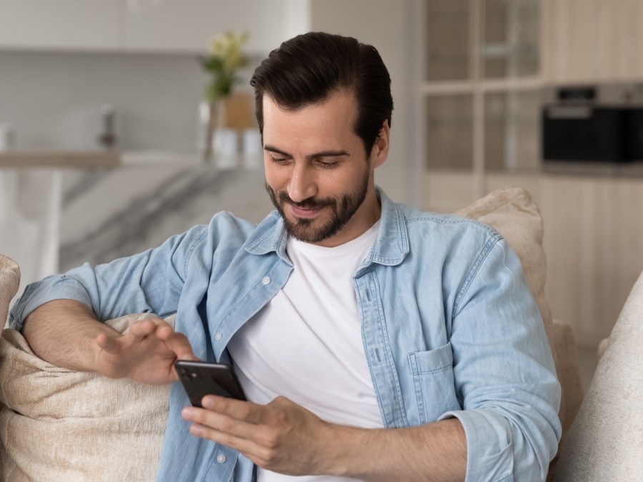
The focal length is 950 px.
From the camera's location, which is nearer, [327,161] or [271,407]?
[271,407]

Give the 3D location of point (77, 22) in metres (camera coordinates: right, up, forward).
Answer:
(-1.41, 1.26, 5.45)

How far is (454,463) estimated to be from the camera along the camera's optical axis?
1.26 m

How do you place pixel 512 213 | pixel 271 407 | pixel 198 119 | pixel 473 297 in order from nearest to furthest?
pixel 271 407, pixel 473 297, pixel 512 213, pixel 198 119

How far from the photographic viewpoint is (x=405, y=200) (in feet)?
19.2

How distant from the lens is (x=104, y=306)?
1.55 meters

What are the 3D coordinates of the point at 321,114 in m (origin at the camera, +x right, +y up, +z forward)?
(0.00, 0.19, 1.43)

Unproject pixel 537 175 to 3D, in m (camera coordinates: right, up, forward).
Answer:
(1.11, 0.34, 4.87)

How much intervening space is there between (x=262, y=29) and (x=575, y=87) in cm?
216

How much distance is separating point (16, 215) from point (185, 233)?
2.81m

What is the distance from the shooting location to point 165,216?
377cm

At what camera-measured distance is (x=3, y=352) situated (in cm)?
144

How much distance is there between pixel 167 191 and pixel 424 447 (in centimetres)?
265

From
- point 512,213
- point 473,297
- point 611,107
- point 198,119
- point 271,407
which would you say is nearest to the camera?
point 271,407

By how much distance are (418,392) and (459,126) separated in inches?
165

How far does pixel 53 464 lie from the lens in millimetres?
1418

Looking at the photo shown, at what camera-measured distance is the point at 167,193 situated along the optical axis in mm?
3756

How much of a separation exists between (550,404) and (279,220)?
1.80 ft

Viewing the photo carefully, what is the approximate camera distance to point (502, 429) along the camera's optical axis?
49.4 inches

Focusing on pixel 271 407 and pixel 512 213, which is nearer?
pixel 271 407

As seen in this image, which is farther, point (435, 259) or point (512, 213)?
point (512, 213)

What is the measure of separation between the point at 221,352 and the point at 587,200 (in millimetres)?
3362

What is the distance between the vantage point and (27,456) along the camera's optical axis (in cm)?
143
